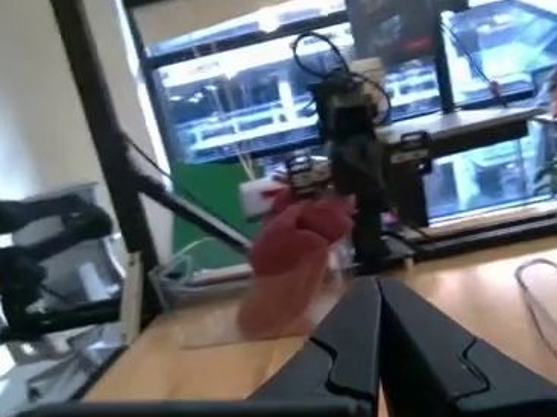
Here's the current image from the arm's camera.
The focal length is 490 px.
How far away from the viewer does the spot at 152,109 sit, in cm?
about 359.1 centimetres
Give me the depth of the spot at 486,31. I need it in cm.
about 325.8 centimetres
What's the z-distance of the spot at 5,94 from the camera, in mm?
about 3037 millimetres
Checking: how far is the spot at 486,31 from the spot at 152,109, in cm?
about 237.8 centimetres
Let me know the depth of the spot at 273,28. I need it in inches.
about 132.3 inches
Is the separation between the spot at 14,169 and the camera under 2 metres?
no
